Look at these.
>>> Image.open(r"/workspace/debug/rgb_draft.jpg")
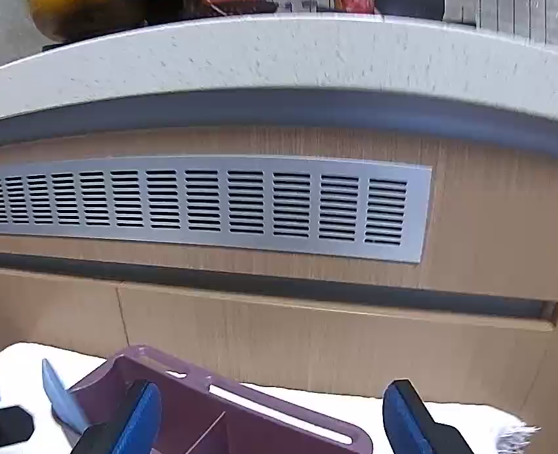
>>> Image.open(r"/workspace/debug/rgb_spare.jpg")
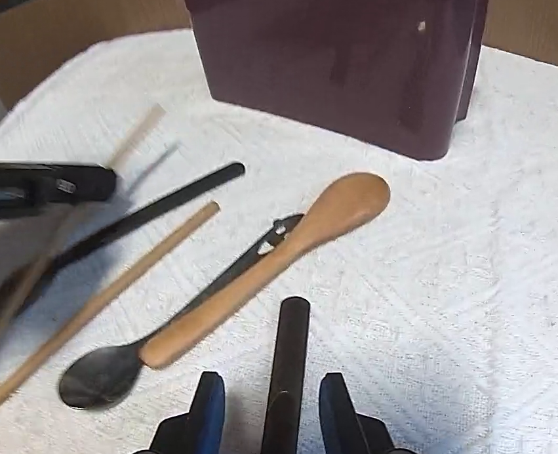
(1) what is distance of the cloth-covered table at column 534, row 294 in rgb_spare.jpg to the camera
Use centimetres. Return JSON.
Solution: {"value_cm": 15.2}
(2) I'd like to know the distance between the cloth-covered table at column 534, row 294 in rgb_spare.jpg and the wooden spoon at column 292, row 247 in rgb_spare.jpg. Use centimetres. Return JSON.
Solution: {"value_cm": 11.2}
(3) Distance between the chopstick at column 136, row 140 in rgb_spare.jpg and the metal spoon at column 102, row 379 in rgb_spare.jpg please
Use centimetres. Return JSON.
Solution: {"value_cm": 17.5}
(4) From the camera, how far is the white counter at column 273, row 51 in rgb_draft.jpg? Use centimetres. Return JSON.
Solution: {"value_cm": 26.5}
